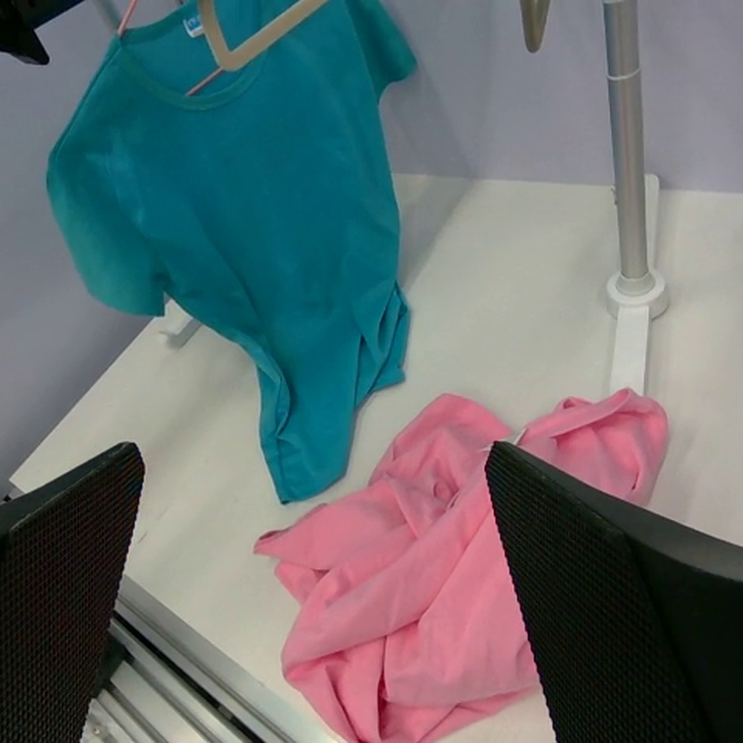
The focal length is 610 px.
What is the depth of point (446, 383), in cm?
65.8
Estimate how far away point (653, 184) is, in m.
0.701
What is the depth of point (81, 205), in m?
0.595
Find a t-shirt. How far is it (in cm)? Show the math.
Pixel: (237, 200)
Opposite edges: (68, 243), (396, 253)
Apparent span = √((396 - 68)² + (253 - 243)²) = 328 px
Actual span ≈ 38.3 cm
Distance from the camera = focal length · actual span / apparent span = 610 · 38.3 / 328 = 71.2 cm
